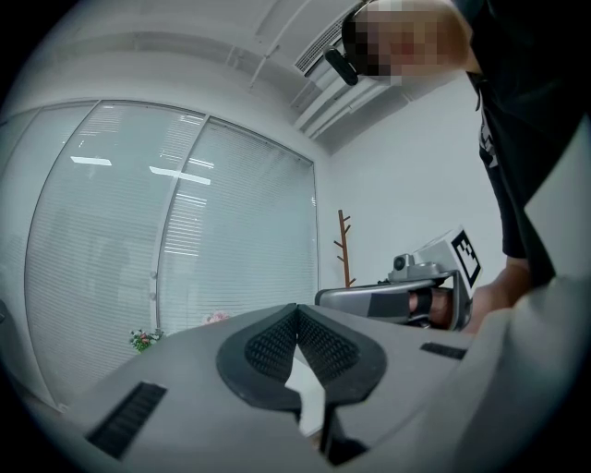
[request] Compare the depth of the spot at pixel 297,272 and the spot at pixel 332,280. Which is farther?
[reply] The spot at pixel 332,280.
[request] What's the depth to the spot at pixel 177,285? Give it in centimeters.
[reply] 58.4 cm.
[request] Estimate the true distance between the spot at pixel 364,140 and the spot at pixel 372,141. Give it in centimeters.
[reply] 11.7 cm.
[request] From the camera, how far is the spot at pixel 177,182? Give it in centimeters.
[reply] 66.2 cm.
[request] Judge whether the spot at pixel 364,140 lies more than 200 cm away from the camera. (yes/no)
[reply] No.
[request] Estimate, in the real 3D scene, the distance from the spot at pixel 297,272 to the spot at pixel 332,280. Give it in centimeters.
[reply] 40.1 cm.
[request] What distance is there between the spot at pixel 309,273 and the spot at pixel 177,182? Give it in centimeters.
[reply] 113.0 cm.
